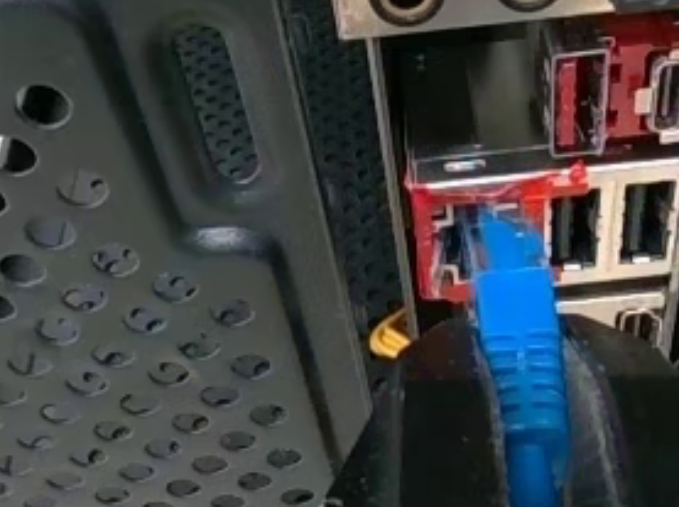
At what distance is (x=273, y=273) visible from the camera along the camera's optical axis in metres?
0.112

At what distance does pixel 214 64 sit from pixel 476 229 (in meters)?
0.033

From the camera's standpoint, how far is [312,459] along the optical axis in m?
0.140

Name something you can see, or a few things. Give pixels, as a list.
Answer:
- red-framed port [462,236]
- thin bright blue ethernet cable [515,319]

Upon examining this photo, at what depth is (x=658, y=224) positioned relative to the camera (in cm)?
11.7

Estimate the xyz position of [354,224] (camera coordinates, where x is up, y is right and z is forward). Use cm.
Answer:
(0.3, 0.2, 11.2)

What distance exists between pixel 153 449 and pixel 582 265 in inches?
2.53

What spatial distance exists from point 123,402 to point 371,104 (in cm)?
5.3

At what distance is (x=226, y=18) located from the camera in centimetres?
9.0

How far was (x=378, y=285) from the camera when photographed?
0.396ft

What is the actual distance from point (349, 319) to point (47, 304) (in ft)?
0.115

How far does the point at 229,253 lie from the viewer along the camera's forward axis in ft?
0.356

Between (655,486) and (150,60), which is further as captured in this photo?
(150,60)

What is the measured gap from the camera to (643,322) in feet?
0.427

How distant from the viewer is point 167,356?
0.121 m

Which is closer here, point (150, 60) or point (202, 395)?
point (150, 60)

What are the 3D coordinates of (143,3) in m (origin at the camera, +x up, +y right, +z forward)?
(0.022, -0.017, 0.088)

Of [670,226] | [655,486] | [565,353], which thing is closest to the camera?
[655,486]
